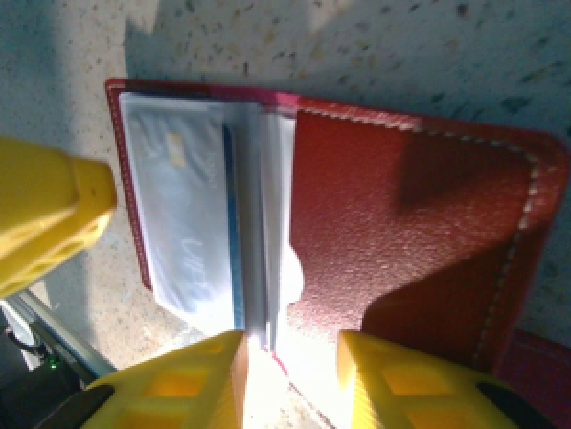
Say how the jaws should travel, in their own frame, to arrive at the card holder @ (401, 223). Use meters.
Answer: right: 0.026 metres; up: 0.035 metres; forward: 0.005 metres
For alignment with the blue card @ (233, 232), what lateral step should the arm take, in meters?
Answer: left: 0.019 metres
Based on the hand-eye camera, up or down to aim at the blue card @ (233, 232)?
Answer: up
